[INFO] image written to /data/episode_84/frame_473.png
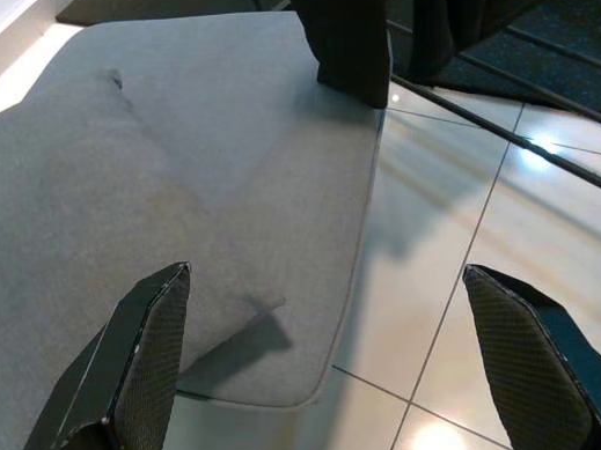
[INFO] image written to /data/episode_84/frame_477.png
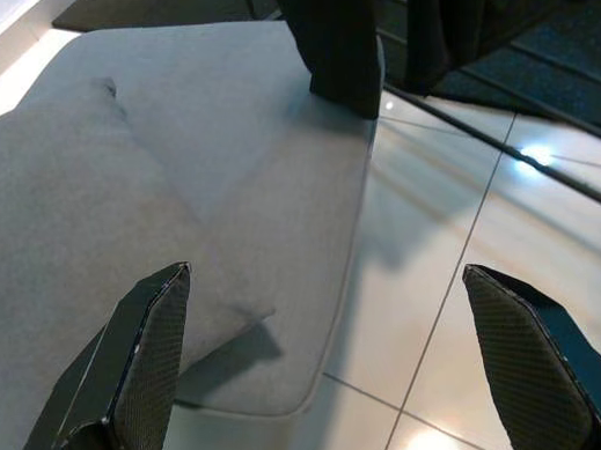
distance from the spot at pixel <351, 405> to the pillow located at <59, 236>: 52.4 cm
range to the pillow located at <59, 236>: 38.5 cm
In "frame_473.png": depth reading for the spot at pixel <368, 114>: 55.9 cm
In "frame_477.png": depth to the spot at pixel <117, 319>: 8.4 cm
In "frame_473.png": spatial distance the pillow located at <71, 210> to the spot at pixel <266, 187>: 20.1 cm
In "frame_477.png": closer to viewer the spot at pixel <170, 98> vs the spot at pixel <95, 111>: the spot at pixel <95, 111>
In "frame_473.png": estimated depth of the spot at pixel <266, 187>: 51.5 cm
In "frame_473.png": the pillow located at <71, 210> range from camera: 39.4 cm
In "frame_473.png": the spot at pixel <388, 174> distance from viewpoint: 91.7 cm
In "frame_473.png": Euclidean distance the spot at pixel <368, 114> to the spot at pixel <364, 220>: 13.7 cm
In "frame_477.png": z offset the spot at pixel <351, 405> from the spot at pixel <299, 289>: 27.8 cm
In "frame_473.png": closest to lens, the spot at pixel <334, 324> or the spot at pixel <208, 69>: the spot at pixel <334, 324>
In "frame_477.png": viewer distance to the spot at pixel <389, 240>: 85.6 cm
